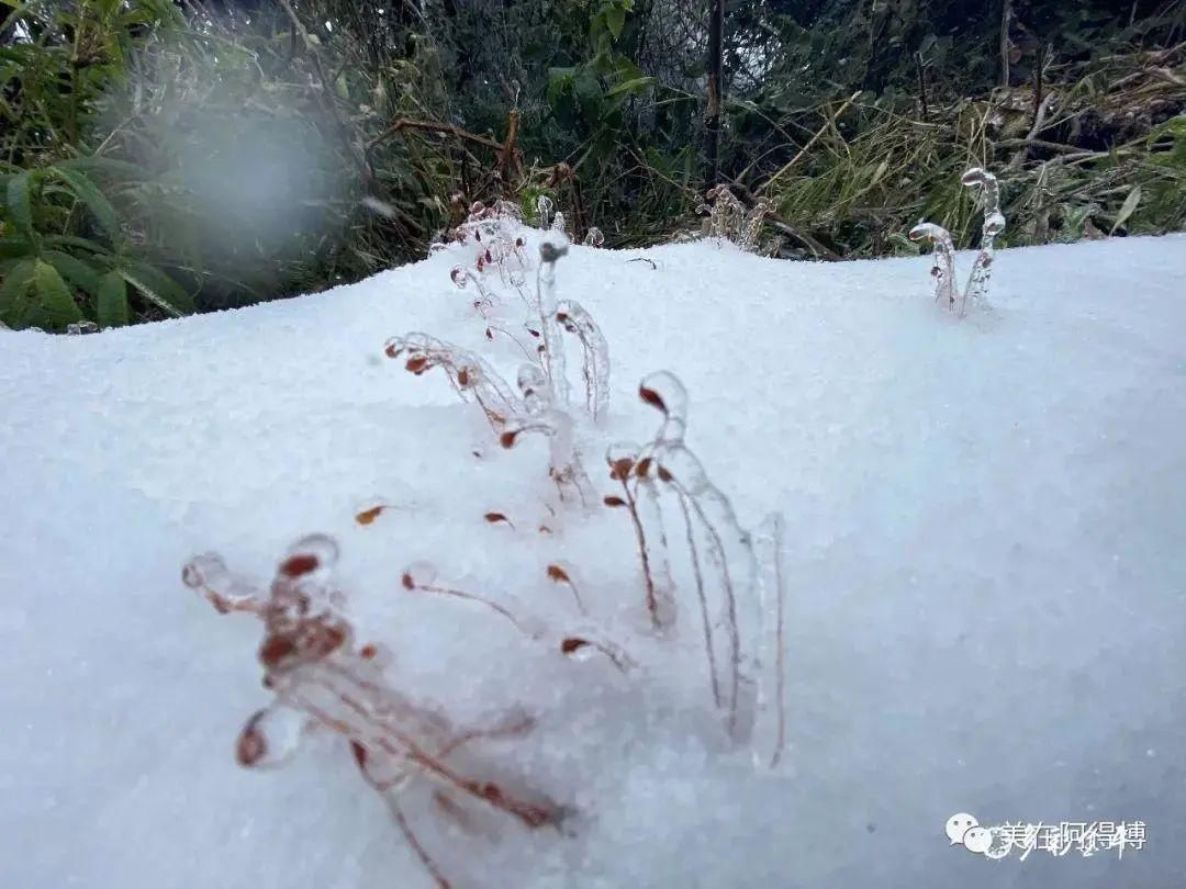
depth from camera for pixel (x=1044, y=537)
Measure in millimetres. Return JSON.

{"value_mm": 69}

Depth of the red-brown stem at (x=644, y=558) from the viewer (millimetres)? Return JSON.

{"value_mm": 61}

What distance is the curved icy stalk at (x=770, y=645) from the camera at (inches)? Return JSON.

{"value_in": 2.3}

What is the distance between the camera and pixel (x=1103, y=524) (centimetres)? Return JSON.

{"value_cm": 7.0}

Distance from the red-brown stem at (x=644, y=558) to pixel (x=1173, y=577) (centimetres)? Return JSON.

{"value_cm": 4.2}

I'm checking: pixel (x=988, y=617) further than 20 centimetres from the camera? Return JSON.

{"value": false}

